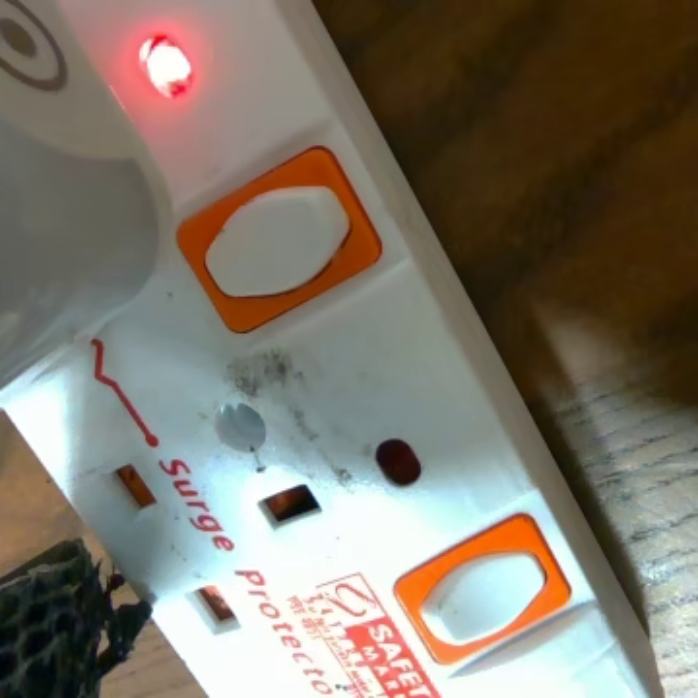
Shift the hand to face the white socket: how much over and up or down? 0.3 cm left, 2.7 cm up
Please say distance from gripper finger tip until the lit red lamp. 7.5 cm
